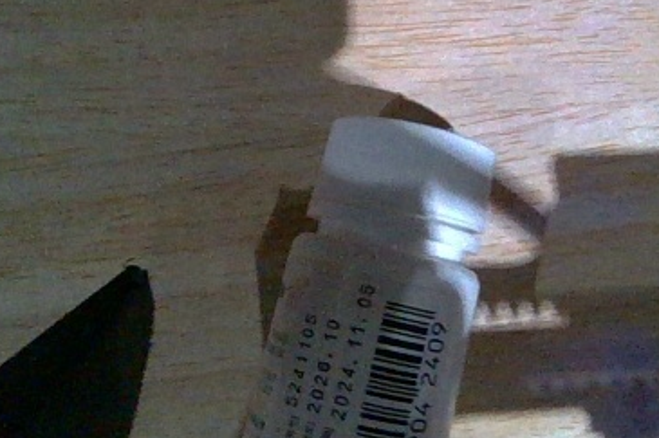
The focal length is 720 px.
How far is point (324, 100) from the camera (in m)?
0.126
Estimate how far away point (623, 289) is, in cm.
12.5
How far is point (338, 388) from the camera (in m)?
0.093
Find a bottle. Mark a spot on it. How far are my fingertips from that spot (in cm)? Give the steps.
Where the fingertips would meet: pixel (435, 295), depth ≈ 10.0 cm
Bottle: pixel (352, 401), depth ≈ 9.3 cm
Ahead = object depth - fingertip depth = 9.3 - 10.0 = -0.7 cm
Right of the fingertips ≈ -1.1 cm
Down from the fingertips ≈ 1.2 cm
Distance = sqrt(ahead^2 + right^2 + down^2) = sqrt((-0.7)^2 + (-1.1)^2 + 1.2^2) = 1.8 cm
